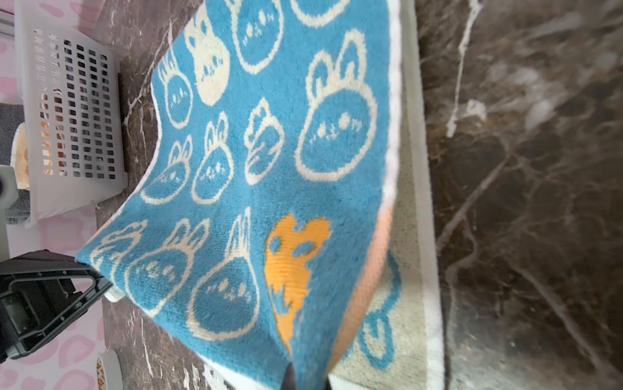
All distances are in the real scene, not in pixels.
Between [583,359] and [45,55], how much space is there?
1.689 feet

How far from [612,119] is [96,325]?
2.743 feet

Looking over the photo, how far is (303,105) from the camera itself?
154 millimetres

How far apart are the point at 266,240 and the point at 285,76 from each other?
8.7cm

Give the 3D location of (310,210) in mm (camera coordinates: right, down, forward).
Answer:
(-1, 7, 134)

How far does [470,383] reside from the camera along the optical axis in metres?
0.11

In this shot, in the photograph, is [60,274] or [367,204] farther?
[60,274]

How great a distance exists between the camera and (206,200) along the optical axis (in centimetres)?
20.9

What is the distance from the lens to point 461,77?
0.11 meters

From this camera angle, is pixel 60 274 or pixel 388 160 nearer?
pixel 388 160

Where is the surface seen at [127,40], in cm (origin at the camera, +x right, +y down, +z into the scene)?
(-25.5, -19.8, 39.6)

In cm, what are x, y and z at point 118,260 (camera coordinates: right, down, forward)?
(-14.1, 4.5, 20.0)

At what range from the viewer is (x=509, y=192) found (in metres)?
0.10

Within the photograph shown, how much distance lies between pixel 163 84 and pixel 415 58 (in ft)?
0.76

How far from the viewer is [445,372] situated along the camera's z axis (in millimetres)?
114

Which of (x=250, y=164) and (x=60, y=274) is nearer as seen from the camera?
(x=250, y=164)

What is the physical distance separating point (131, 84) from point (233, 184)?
0.30 meters

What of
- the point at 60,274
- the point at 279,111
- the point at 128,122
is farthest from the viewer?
the point at 128,122

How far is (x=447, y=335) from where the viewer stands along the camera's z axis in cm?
11.4

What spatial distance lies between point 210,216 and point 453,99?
0.16 meters

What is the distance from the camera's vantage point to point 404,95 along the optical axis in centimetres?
12.2

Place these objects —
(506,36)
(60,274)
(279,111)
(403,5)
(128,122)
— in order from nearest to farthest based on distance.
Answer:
(506,36)
(403,5)
(279,111)
(60,274)
(128,122)

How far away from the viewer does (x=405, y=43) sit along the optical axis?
4.83 inches
